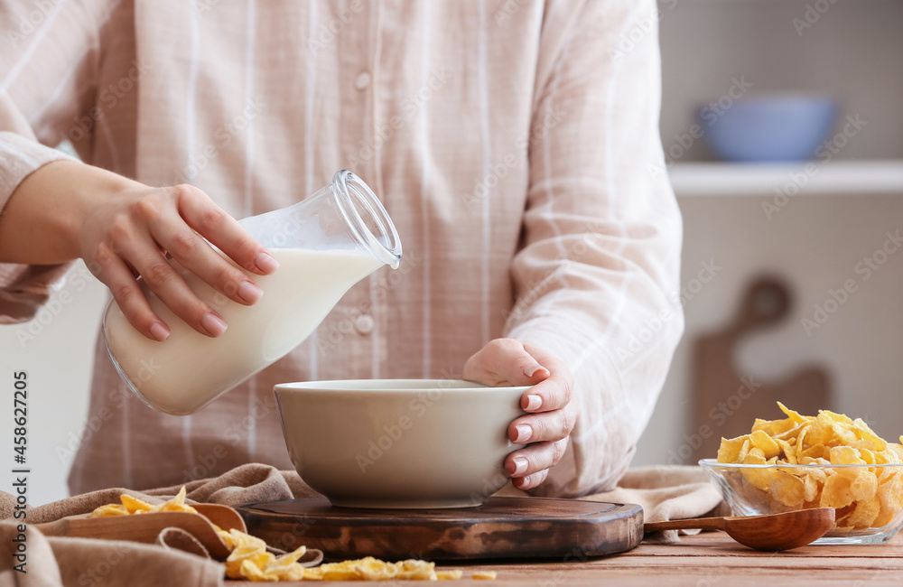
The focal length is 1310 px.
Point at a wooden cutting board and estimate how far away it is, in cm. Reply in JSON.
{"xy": [453, 530], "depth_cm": 66.2}
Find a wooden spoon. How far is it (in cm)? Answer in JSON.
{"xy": [153, 526], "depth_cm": 63.9}
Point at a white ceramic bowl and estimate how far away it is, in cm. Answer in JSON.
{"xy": [400, 439], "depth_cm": 70.3}
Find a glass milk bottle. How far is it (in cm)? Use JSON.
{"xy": [285, 303], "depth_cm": 73.7}
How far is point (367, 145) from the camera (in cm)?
109.6
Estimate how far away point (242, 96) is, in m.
1.106
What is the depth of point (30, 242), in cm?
82.5
